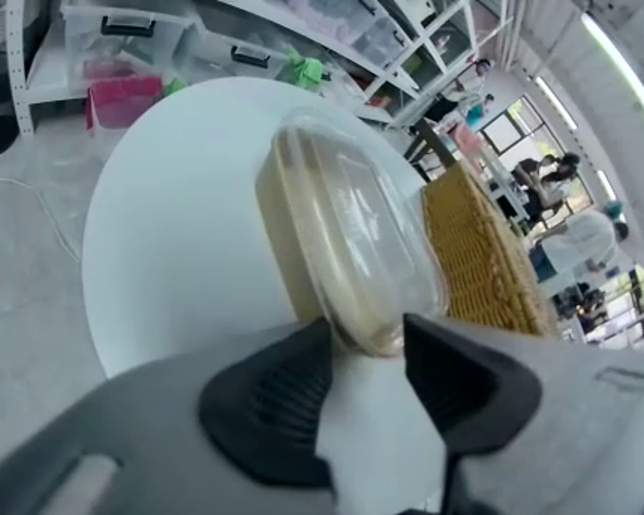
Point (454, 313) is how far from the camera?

About 209 mm.

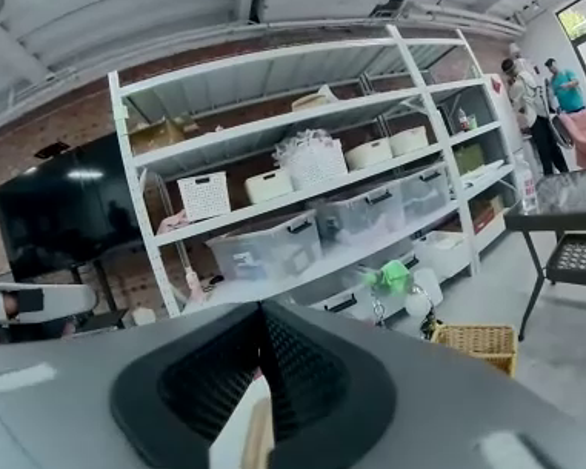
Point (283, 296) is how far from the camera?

About 1325 mm.

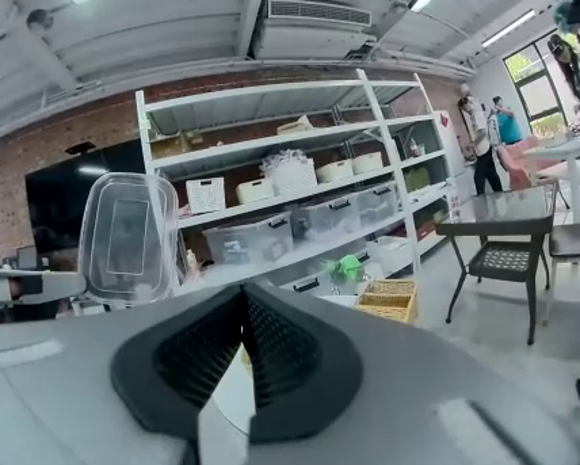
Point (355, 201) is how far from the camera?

About 1555 mm.

